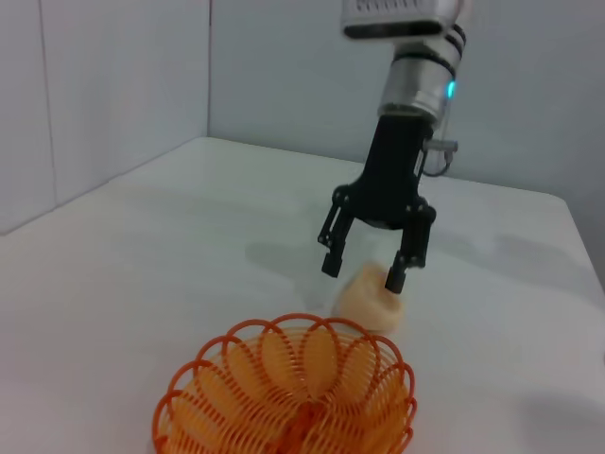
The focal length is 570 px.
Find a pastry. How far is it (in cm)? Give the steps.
Position in the image: (368, 301)
Edge pixels: (345, 285), (402, 308)
Size in pixels = √((402 - 345)² + (308 - 285)²) = 61 px
True size ≈ 5.2 cm
Depth = focal length · true size / size in pixels = 570 · 5.2 / 61 = 48.6 cm
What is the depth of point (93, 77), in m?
0.669
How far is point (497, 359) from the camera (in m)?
0.473
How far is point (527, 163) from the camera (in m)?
0.880
